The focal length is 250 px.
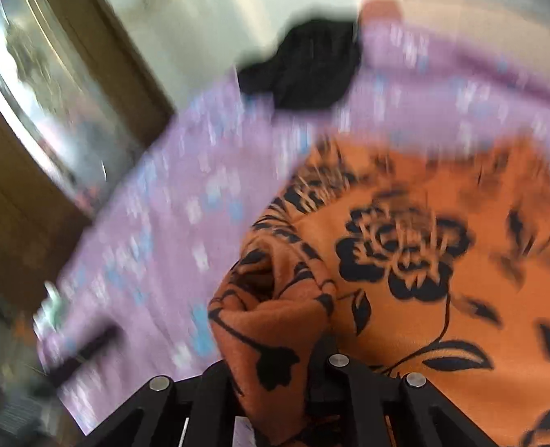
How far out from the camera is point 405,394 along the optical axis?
0.181ft

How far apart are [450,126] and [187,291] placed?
1.262 feet

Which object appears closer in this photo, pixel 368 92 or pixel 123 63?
pixel 368 92

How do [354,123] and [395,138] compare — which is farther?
[354,123]

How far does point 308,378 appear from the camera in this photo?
0.230ft

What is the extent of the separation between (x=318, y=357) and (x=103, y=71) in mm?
1067

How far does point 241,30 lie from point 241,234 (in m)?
0.814

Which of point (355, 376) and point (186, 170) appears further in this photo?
point (186, 170)

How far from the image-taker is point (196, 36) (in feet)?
2.426

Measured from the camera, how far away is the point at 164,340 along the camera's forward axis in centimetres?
20.4

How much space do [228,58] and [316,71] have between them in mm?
588

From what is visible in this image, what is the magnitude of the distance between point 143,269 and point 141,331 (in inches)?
3.41

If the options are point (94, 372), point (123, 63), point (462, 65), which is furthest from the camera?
point (123, 63)

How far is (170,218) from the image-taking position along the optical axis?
1.092ft

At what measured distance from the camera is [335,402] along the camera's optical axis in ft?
0.199

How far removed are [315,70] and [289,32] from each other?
0.219 meters

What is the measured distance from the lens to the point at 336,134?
0.322 m

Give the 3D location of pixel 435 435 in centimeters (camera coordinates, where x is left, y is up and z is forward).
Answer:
(-4.1, -5.3, 3.7)

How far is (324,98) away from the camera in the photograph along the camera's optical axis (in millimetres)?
377

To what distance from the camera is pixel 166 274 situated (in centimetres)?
26.2

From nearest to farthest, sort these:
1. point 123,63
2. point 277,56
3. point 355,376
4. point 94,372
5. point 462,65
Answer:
point 355,376 < point 94,372 < point 462,65 < point 277,56 < point 123,63

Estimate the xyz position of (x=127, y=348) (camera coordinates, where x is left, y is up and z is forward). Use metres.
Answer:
(0.160, -0.129, 0.210)

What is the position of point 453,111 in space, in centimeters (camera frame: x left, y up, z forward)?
(-26.2, 17.5, 27.9)
